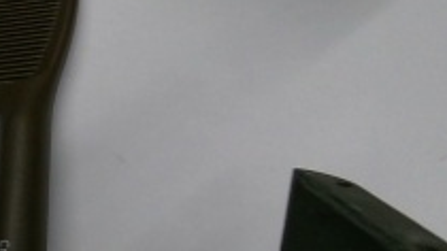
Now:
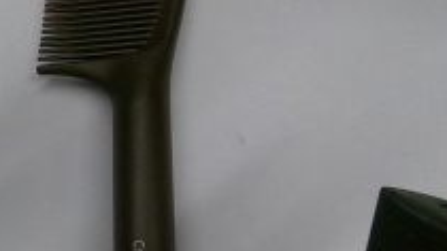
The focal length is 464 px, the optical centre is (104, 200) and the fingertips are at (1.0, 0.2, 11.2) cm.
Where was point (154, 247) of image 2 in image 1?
[22, 248]
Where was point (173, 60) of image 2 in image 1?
[59, 88]
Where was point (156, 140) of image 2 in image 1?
[32, 153]
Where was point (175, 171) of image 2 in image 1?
[57, 185]
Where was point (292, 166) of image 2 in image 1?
[168, 181]
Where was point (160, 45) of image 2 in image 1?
[44, 73]
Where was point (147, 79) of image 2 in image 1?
[30, 101]
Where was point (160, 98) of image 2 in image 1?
[41, 118]
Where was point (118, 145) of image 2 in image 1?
out of view
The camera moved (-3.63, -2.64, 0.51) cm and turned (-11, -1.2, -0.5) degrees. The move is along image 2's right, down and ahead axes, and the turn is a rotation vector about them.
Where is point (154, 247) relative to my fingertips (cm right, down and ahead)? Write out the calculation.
In image 1: (22, 248)
Lens distortion: small
Without the rotation = (22, 248) rotated by (11, 1.2, 0.5) degrees = (32, 158)
Shift in x = 32 - 154 = -122 px
Pixels from centre = 32 - 104 = -72 px
Depth = (focal length * move right - pixels from centre * move ahead) / shift = (464 * (-3.63) - (-72) * 0.51) / (-122) = (-1684.32 - (-36.72)) / (-122) = -1647.6 / (-122) = 13.5 cm
Right of the camera = (x - centre x) * depth / focal length = (154 - 104) * 13.5 / 464 = 1.5 cm
Down from the camera = (y - centre y) * depth / focal length = (247 - 200) * 13.5 / 464 = 1.4 cm
From the fingertips = (right, down, depth) - fingertips = (1.5, 1.4, 13.5) - (1.0, 0.2, 11.2) = (0.5, 1.2, 2.3) cm
Between the fingers? no
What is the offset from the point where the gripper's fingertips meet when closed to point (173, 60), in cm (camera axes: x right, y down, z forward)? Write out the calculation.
In image 1: (59, 88)
Lens distortion: small
Without the rotation = (59, 88) rotated by (11, 1.2, 0.5) degrees = (68, -12)
Shift in x = 68 - 173 = -105 px
Pixels from centre = 68 - 104 = -36 px
Depth = (focal length * move right - pixels from centre * move ahead) / shift = (464 * (-3.63) - (-36) * 0.51) / (-105) = (-1684.32 - (-18.36)) / (-105) = -1665.96 / (-105) = 15.9 cm
Right of the camera = (x - centre x) * depth / focal length = (173 - 104) * 15.9 / 464 = 2.4 cm
Down from the camera = (y - centre y) * depth / focal length = (60 - 200) * 15.9 / 464 = -4.8 cm
From the fingertips = (right, down, depth) - fingertips = (2.4, -4.8, 15.9) - (1.0, 0.2, 11.2) = (1.4, -5.0, 4.7) cm
Between the fingers? no
